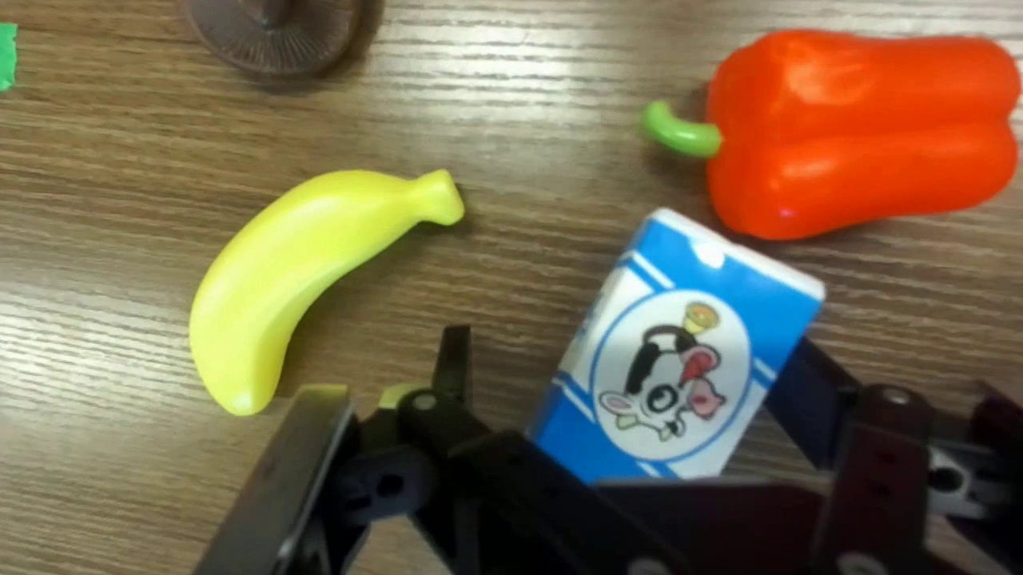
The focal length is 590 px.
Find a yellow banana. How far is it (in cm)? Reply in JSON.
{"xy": [312, 271], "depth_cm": 16.9}
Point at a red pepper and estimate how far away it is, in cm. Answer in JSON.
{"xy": [864, 136], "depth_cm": 12.4}
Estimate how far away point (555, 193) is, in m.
0.176
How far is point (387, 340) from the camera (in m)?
0.188
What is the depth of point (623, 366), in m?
0.130
